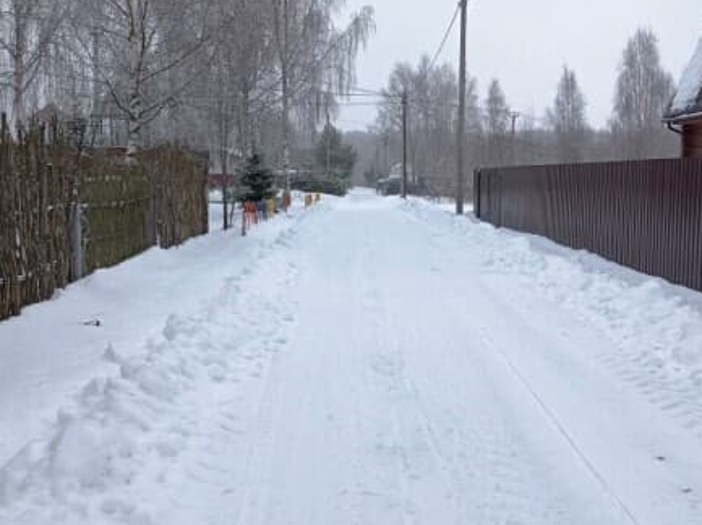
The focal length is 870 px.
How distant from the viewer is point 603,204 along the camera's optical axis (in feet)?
51.9

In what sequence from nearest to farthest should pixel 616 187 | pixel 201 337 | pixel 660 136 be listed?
1. pixel 201 337
2. pixel 616 187
3. pixel 660 136

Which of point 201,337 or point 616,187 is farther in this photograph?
point 616,187

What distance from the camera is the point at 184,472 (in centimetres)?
517

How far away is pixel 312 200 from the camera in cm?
4344

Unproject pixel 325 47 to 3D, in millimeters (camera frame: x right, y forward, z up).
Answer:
(-1052, 38183, 9330)

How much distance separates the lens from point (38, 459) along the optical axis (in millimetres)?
4850

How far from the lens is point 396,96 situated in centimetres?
6296

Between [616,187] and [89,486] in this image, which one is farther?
[616,187]

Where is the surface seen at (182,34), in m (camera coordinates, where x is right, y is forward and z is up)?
(-4.11, 22.28, 5.65)

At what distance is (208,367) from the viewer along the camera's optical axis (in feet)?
24.8

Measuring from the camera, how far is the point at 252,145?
34732 mm

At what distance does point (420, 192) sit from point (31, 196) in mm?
68230

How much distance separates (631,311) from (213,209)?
2436 cm

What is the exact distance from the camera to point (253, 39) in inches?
1178

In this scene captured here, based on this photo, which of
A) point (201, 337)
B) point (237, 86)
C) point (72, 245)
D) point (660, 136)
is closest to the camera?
point (201, 337)

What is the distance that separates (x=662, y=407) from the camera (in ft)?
20.8

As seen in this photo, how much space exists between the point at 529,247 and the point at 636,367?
1076 centimetres

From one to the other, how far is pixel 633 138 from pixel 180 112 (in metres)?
52.0

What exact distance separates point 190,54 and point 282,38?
14354 mm

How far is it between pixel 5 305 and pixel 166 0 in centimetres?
1336

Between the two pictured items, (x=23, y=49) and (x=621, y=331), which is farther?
(x=23, y=49)

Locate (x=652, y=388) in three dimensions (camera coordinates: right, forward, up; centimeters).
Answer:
(249, 689, -104)
